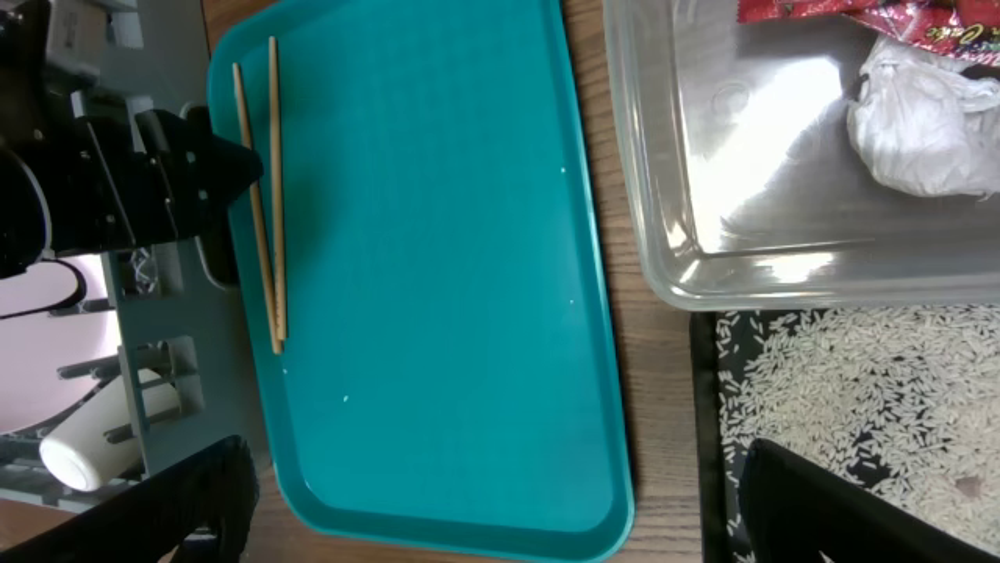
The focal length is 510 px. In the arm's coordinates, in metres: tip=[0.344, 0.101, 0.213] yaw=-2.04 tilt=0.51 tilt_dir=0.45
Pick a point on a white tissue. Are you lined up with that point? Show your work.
White tissue: at (922, 114)
Going straight down, the gripper lands at: (652, 298)
Gap right in the picture ~ 0.109 m
Gap up in the picture ~ 0.089 m
Picture right, in the arm's axes = (cos(yaw), sin(yaw)) = (cos(-2.04), sin(-2.04)) = (-0.452, -0.892)
Picture up, in the arm's axes = (-sin(yaw), cos(yaw)) = (0.892, -0.452)
Move = gap right * picture right + gap up * picture up = 0.109 * (-0.452, -0.892) + 0.089 * (0.892, -0.452) = (0.030, -0.137) m
Goal = tip + move = (0.344, 0.101) + (0.030, -0.137) = (0.374, -0.036) m
Length of the move = sqrt(0.030**2 + (-0.137)**2) = 0.140 m
Lined up (within 0.02 m)? 0.140 >= 0.02, so no
